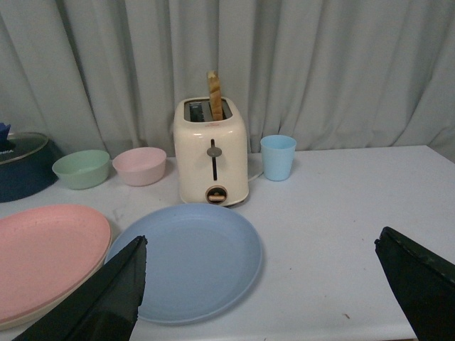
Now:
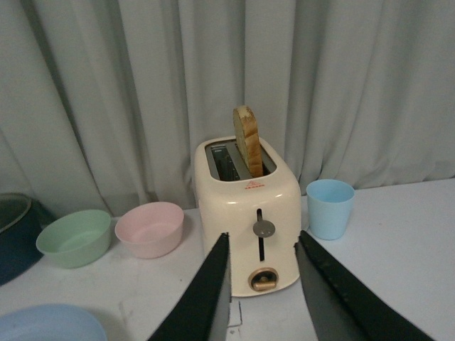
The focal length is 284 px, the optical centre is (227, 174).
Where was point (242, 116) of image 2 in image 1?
[209, 77]
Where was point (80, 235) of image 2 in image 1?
[85, 169]
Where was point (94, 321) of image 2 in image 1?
[95, 213]
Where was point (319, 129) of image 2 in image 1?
[276, 96]
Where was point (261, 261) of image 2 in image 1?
[215, 180]
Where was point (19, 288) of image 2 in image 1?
[39, 199]
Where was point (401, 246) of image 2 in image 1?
[329, 187]
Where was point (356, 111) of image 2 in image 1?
[306, 82]
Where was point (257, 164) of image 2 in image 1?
[219, 113]
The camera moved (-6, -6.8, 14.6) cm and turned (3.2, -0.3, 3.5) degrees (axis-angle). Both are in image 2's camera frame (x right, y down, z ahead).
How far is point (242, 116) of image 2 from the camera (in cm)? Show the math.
Match in image 1: (209, 77)
Lens distortion: small
With the camera's turn undone = (209, 77) rotated by (-3.2, 0.3, -3.5) degrees = (205, 96)
Shift in x = 205 − 242 = -37 px
Pixels from centre = 205 − 227 = -22 px
Depth = (focal length × move right − pixels from centre × move ahead) ÷ shift = (284 × (-6) − (-22) × 14.6) ÷ (-37) = (-1704 − (-321.2)) ÷ (-37) = -1382.8 ÷ (-37) = 37.4 cm
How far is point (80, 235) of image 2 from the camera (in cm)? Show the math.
Match in image 1: (85, 169)
Lens distortion: small
With the camera's turn undone = (85, 169) rotated by (-3.2, 0.3, -3.5) degrees = (87, 193)
Shift in y = 193 − 235 = -42 px
Pixels from centre = 193 − 174 = 19 px
Depth = (focal length × move down − pixels from centre × move ahead) ÷ shift = (284 × (-6.8) − 19 × 14.6) ÷ (-42) = (-1931.2 − 277.4) ÷ (-42) = -2208.6 ÷ (-42) = 52.6 cm
